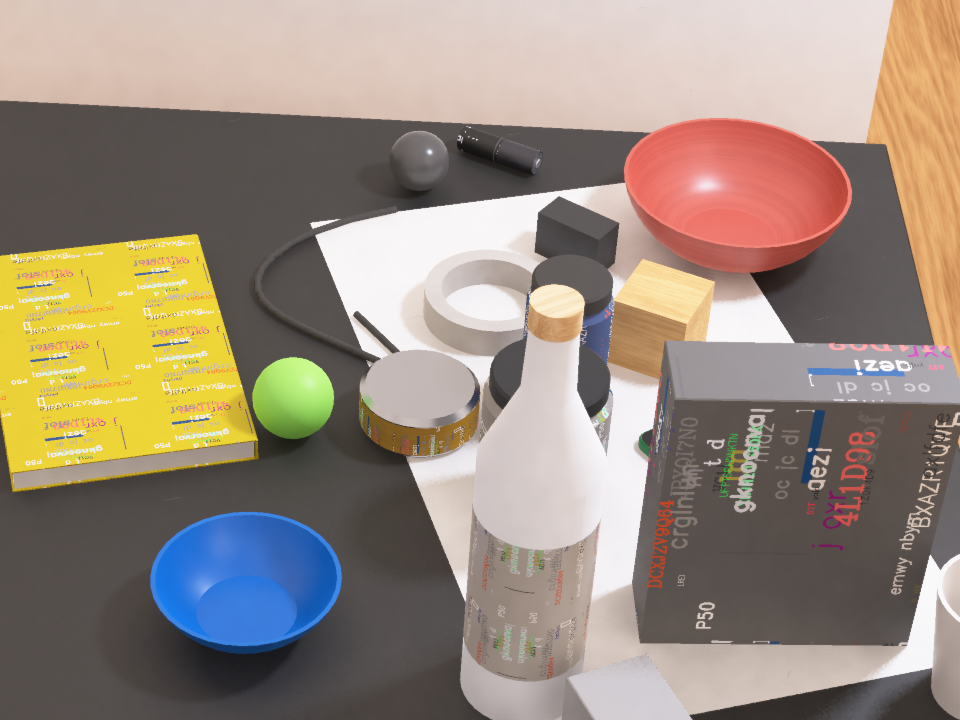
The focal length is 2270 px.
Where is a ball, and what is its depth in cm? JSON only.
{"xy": [293, 398], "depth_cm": 155.6}
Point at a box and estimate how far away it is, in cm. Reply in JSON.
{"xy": [793, 492], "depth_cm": 137.8}
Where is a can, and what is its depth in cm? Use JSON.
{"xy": [419, 403], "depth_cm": 157.7}
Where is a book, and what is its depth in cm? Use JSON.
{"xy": [116, 365], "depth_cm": 161.8}
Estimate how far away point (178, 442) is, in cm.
155.7
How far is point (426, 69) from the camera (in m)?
2.03
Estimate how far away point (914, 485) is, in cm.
137.9
